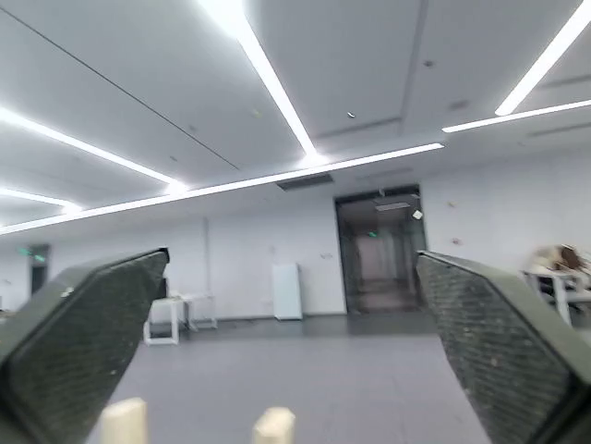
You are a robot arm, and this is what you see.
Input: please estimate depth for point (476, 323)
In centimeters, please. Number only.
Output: 6.4
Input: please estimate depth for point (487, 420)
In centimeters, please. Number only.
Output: 6.1
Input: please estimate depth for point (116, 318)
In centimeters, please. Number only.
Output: 6.9
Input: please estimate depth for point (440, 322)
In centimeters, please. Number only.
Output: 7.9
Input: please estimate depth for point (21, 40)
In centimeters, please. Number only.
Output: 167.5
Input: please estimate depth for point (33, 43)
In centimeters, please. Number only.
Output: 171.0
